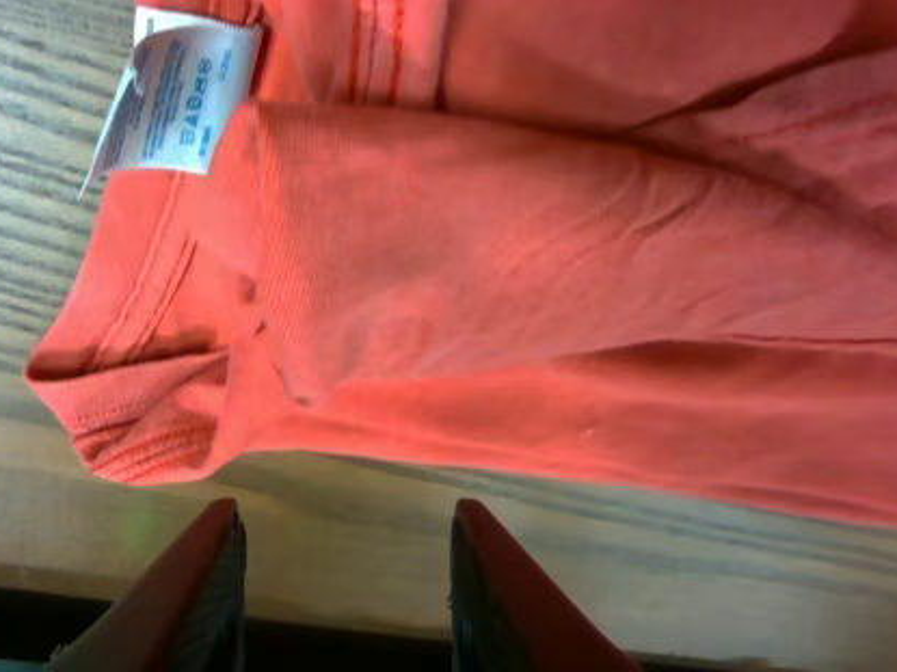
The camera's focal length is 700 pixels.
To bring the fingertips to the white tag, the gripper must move 3.2 cm to the left, 4.8 cm up and 7.1 cm forward.
